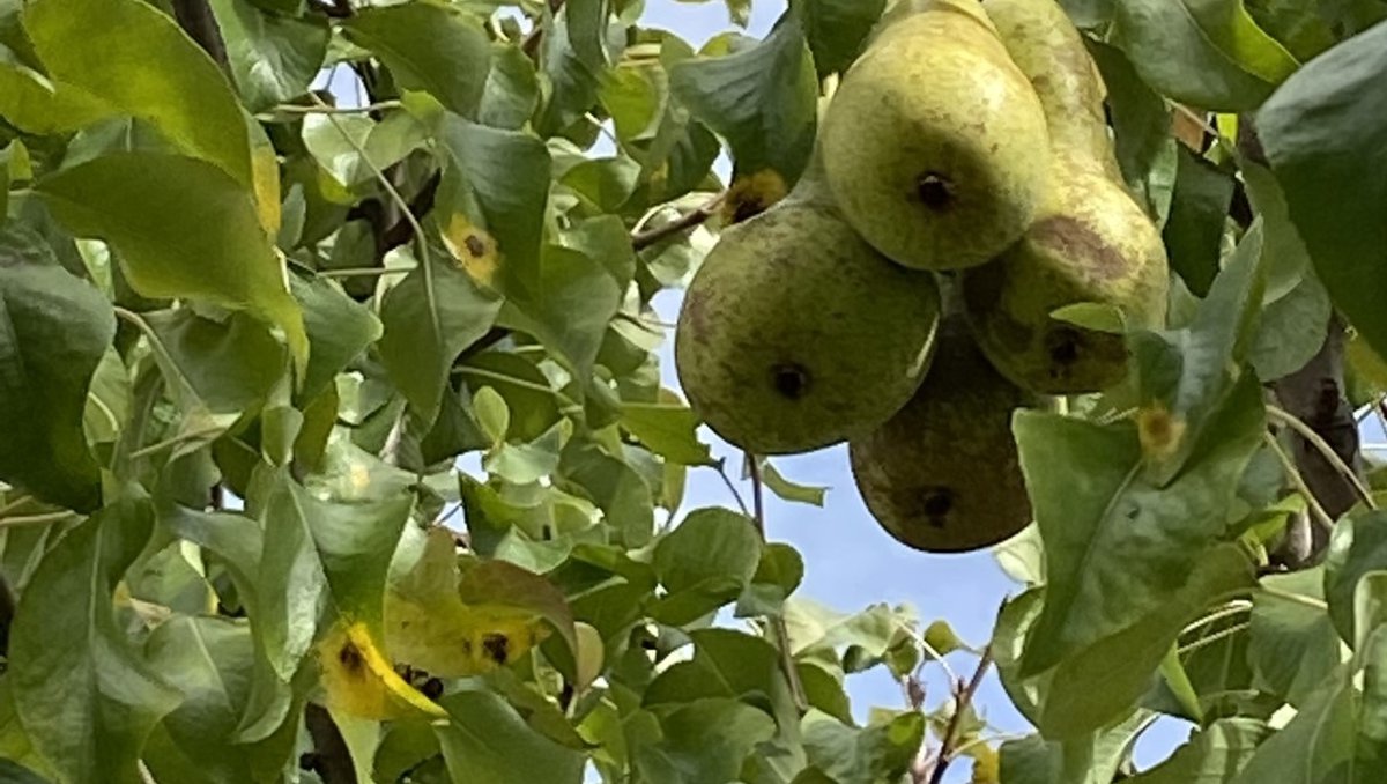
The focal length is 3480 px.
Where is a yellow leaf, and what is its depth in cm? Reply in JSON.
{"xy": [365, 678], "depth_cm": 90.3}
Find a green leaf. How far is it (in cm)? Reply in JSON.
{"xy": [1121, 519], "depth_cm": 79.0}
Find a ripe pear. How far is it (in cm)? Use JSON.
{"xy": [802, 328], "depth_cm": 95.4}
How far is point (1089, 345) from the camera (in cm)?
95.7
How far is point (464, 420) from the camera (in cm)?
126.0
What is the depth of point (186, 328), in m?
0.906
